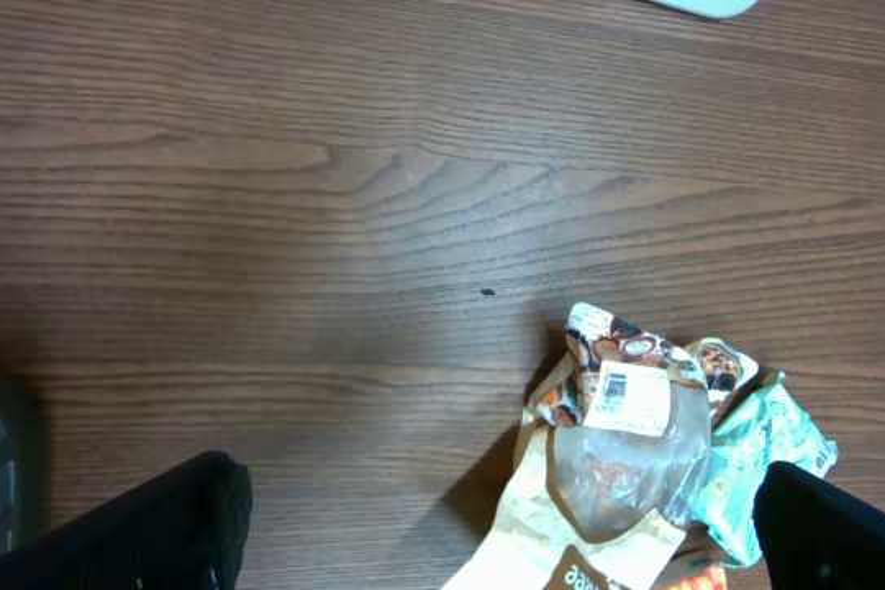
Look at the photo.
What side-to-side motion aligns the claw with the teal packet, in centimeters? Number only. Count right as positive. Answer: 18
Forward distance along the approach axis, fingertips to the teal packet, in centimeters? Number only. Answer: 20
